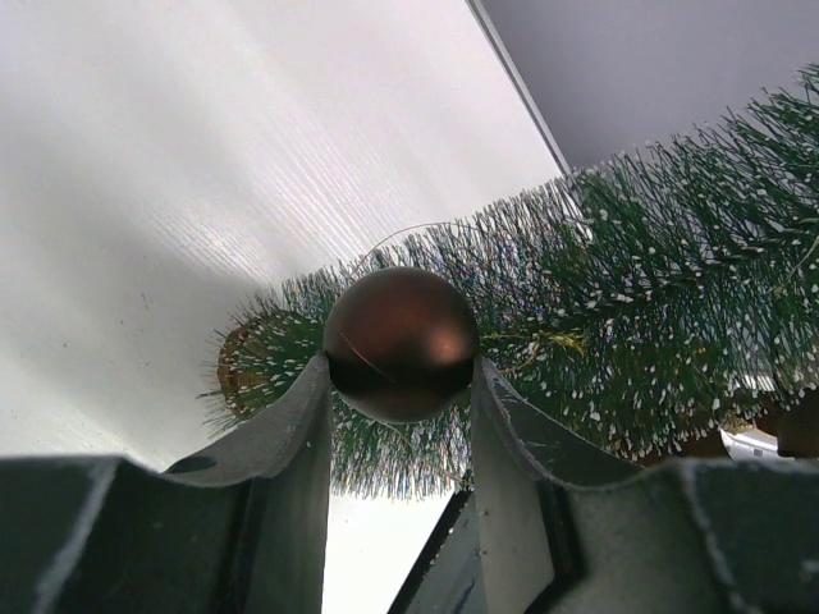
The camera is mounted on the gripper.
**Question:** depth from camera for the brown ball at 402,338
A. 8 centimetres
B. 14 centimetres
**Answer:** B

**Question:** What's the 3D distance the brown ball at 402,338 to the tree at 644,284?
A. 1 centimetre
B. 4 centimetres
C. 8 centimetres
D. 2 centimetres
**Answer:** C

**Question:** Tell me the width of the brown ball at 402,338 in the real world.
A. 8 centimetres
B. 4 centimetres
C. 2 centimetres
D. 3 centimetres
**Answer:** B

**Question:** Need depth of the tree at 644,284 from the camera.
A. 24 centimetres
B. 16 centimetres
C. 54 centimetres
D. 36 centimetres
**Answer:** B

